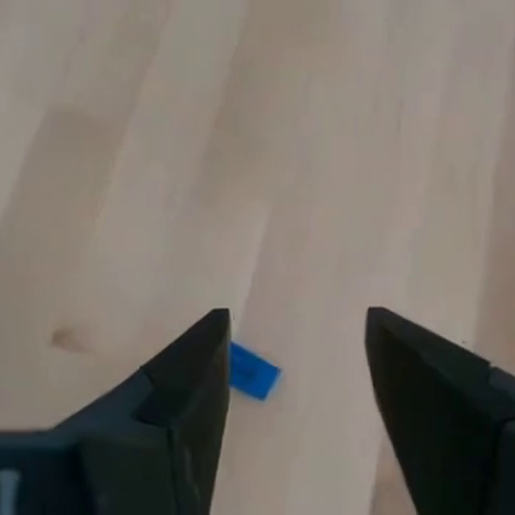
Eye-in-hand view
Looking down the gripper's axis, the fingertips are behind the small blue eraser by 4.6 in.
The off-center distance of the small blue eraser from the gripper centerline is 0.4 in to the left.
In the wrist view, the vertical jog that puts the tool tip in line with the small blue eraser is 3.5 in down.
